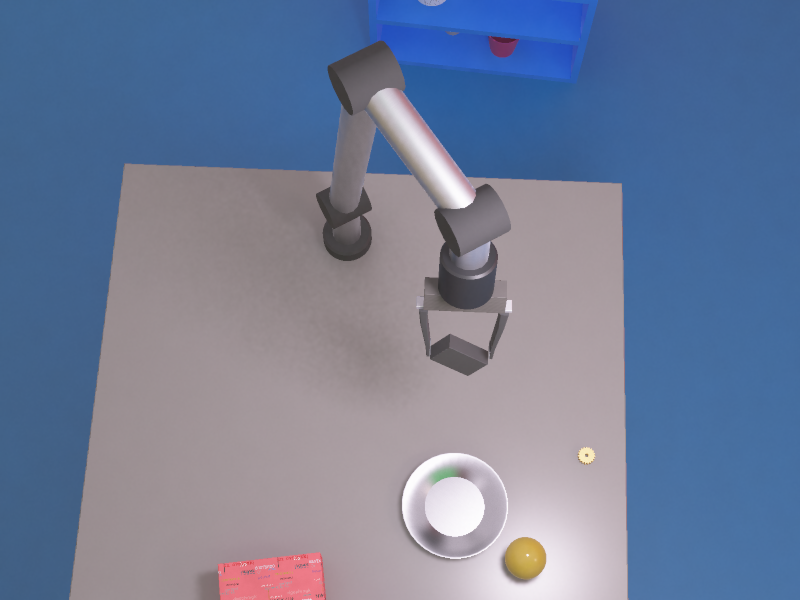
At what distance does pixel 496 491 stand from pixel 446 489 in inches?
3.25

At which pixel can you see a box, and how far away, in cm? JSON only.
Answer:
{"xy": [459, 355], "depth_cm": 179.2}

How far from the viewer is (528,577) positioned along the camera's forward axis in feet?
6.64

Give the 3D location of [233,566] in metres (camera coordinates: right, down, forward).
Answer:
(-0.262, 0.420, 2.009)

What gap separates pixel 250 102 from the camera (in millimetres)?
3175

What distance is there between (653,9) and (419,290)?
4.602 feet

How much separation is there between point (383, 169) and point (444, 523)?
123.6cm

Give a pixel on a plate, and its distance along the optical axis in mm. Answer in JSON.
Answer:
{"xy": [454, 505], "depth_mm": 2102}

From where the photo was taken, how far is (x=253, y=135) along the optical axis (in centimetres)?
314.5

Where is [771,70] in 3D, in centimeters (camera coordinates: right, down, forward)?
(93.3, -57.6, 320.3)

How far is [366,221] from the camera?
2.24 m

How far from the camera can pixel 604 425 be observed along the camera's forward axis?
2150 millimetres

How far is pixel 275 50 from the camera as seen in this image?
3.22 metres

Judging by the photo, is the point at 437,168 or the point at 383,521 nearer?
the point at 437,168

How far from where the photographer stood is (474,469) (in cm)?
211.3

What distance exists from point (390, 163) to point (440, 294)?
4.910 ft

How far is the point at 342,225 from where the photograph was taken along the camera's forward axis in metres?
2.14

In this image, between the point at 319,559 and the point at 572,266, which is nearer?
the point at 319,559

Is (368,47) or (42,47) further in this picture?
(42,47)
